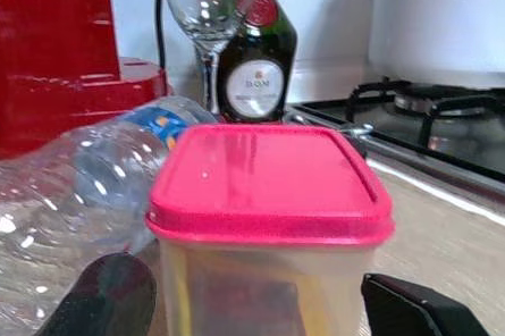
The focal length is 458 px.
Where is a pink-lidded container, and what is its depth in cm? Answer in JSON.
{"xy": [268, 263], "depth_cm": 12.8}
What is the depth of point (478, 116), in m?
0.47
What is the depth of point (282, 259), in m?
0.13
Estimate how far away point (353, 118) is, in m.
0.46
